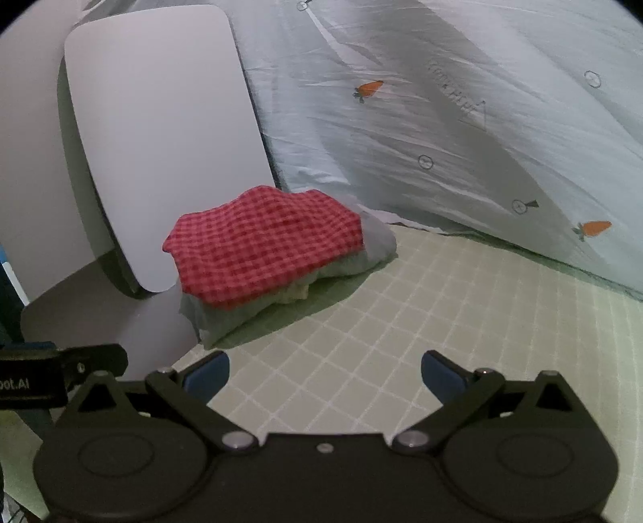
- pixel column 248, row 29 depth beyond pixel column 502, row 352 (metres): 0.177
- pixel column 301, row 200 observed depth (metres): 0.462
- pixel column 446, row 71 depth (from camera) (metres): 0.380
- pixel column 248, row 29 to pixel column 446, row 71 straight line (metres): 0.450
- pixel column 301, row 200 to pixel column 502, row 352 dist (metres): 0.362
